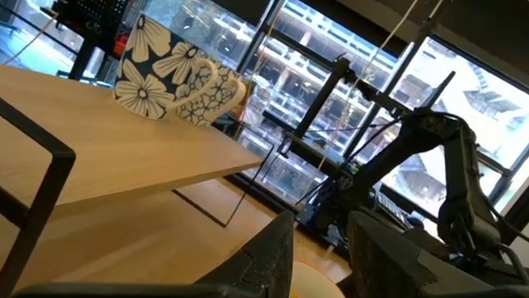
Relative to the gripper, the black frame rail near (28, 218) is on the left.
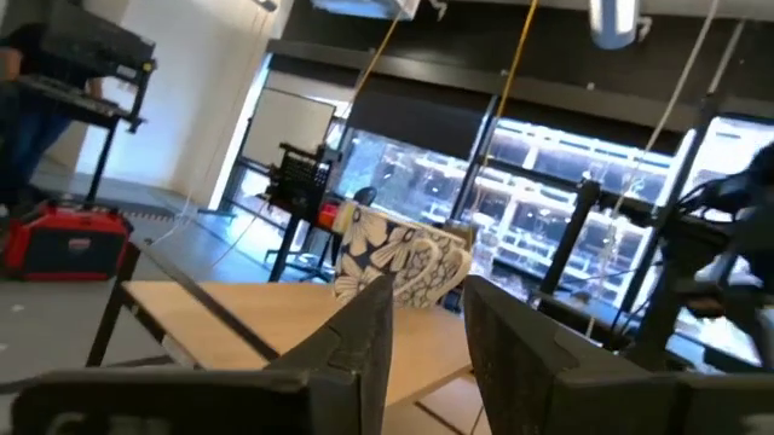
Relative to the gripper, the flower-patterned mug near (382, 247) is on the left.
